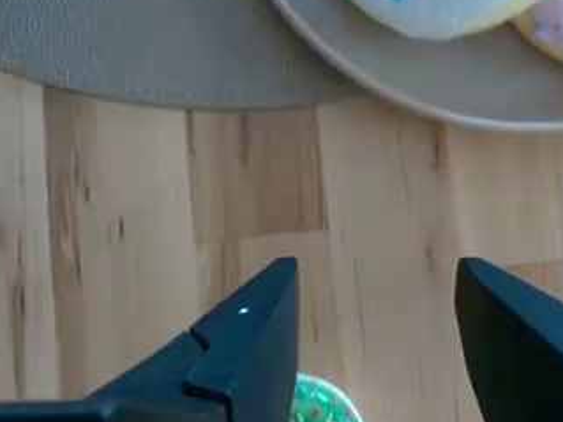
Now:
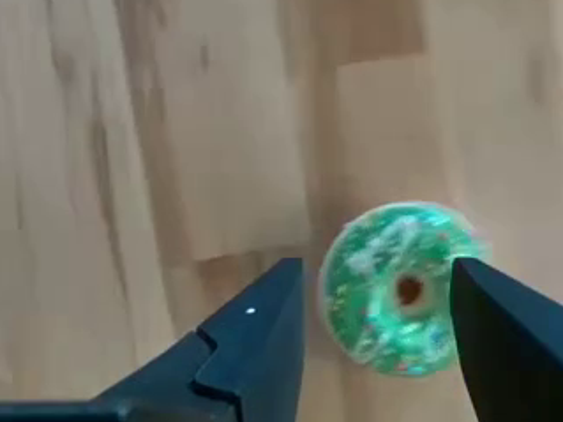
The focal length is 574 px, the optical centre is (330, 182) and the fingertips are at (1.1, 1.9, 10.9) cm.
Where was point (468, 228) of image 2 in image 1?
[341, 407]
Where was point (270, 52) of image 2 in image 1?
[181, 224]
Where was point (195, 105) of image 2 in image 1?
[108, 270]
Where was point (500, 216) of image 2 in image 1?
[389, 385]
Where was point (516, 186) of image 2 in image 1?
[408, 357]
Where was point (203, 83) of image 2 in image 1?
[117, 251]
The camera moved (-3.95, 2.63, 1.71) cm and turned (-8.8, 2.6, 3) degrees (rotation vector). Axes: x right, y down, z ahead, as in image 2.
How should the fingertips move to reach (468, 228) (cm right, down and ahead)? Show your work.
In image 1: (341, 407)
Lens distortion: small
Corrected for the turn = (341, 407) rotated by (8.8, -2.6, -3) degrees = (324, 310)
Shift in x = 324 - 468 = -144 px
Pixels from centre = 324 - 330 = -6 px
Depth = (focal length * move right - pixels from centre * move ahead) / shift = (574 * (-3.95) - (-6) * 1.71) / (-144) = (-2267.3 - (-10.26)) / (-144) = -2257.04 / (-144) = 15.7 cm
Right of the camera = (x - centre x) * depth / focal length = (468 - 330) * 15.7 / 574 = 3.8 cm
Down from the camera = (y - centre y) * depth / focal length = (228 - 182) * 15.7 / 574 = 1.3 cm
From the fingertips = (right, down, depth) - fingertips = (3.8, 1.3, 15.7) - (1.1, 1.9, 10.9) = (2.7, -0.6, 4.8) cm
Between the fingers? no
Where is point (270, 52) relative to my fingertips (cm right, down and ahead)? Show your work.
In image 1: (181, 224)
Lens distortion: small
Corrected for the turn = (181, 224) rotated by (8.8, -2.6, -3) degrees = (153, 144)
Shift in x = 153 - 270 = -117 px
Pixels from centre = 153 - 330 = -177 px
Depth = (focal length * move right - pixels from centre * move ahead) / shift = (574 * (-3.95) - (-177) * 1.71) / (-117) = (-2267.3 - (-302.67)) / (-117) = -1964.63 / (-117) = 16.8 cm
Right of the camera = (x - centre x) * depth / focal length = (270 - 330) * 16.8 / 574 = -1.8 cm
Down from the camera = (y - centre y) * depth / focal length = (52 - 182) * 16.8 / 574 = -3.8 cm
From the fingertips = (right, down, depth) - fingertips = (-1.8, -3.8, 16.8) - (1.1, 1.9, 10.9) = (-2.9, -5.7, 5.9) cm
Between the fingers? no
